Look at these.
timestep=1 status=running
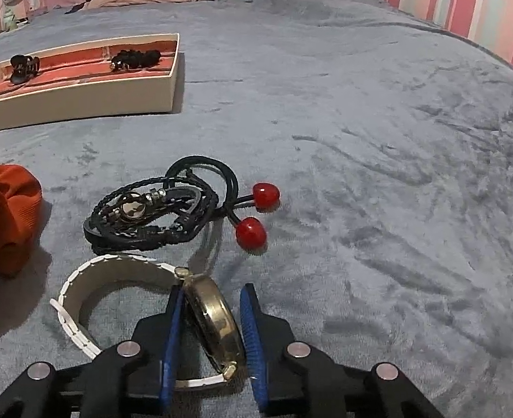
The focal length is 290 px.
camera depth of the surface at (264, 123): 250 millimetres
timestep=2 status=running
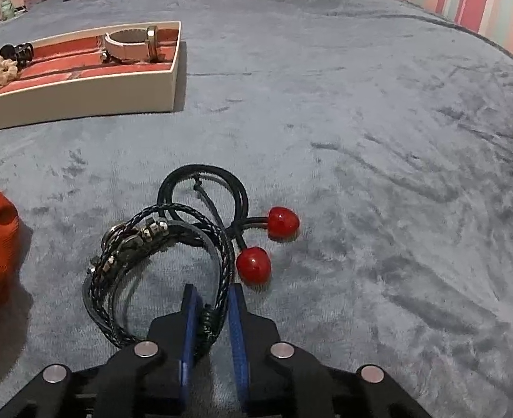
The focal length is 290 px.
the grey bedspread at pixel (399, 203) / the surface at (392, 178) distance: 23 millimetres
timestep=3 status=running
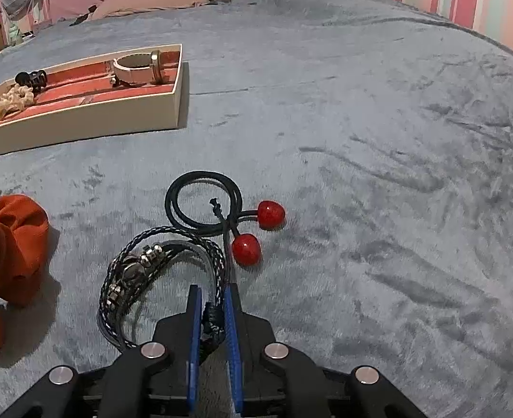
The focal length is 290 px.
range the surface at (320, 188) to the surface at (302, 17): 892 millimetres
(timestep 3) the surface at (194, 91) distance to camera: 328 millimetres
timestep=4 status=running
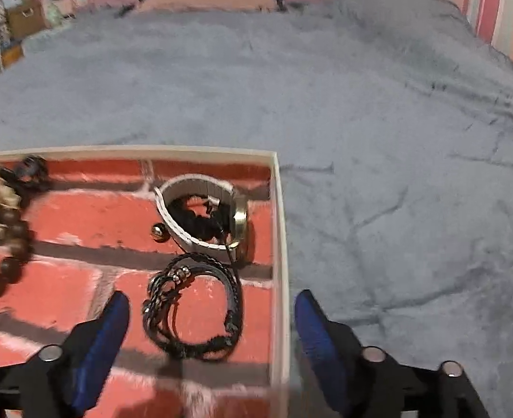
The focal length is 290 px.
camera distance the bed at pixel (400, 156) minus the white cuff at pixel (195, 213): 122 millimetres
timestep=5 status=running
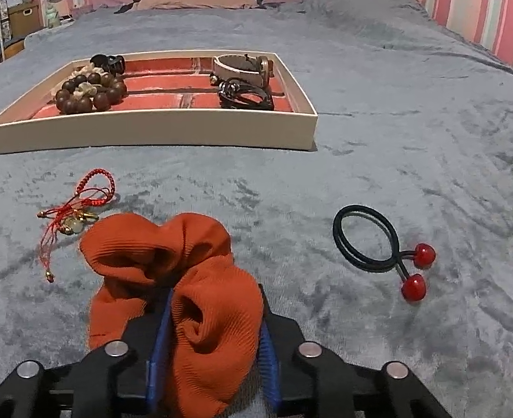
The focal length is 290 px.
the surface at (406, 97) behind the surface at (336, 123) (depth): 105 millimetres
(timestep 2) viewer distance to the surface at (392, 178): 198 millimetres
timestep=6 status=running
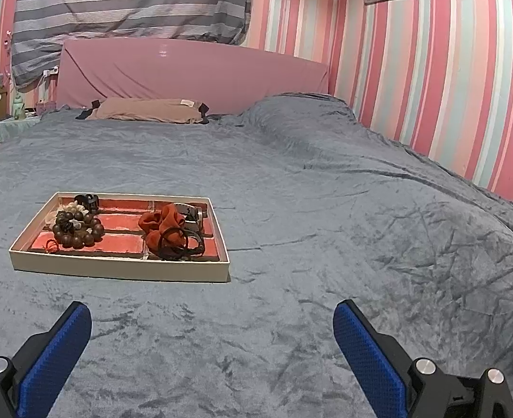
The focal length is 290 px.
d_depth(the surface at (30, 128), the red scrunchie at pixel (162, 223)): 666 millimetres
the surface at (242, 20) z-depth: 1803 millimetres
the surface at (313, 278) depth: 460 millimetres
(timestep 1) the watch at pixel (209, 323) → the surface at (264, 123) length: 194 millimetres
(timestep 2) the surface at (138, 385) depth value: 55 millimetres
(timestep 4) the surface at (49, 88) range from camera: 451 millimetres
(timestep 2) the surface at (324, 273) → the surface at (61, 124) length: 215 millimetres
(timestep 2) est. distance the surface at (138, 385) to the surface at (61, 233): 105 millimetres
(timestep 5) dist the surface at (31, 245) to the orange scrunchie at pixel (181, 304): 125 millimetres
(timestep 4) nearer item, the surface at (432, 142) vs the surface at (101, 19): The surface at (432, 142)
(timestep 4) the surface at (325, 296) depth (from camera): 202 millimetres
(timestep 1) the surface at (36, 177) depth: 162 millimetres
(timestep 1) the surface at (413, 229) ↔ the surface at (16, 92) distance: 471 millimetres
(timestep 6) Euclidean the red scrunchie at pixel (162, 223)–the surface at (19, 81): 2193 millimetres
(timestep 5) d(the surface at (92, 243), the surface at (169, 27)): 866 millimetres
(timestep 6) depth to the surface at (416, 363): 65 millimetres
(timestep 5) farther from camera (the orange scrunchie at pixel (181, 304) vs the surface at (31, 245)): The surface at (31, 245)
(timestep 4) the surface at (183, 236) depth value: 192 millimetres
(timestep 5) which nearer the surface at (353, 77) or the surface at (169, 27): The surface at (353, 77)
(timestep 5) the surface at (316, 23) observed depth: 1030 millimetres
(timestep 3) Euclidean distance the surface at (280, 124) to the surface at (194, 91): 129 millimetres
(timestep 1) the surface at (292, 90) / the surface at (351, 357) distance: 289 millimetres
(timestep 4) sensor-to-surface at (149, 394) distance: 139 millimetres
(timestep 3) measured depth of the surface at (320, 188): 201 millimetres
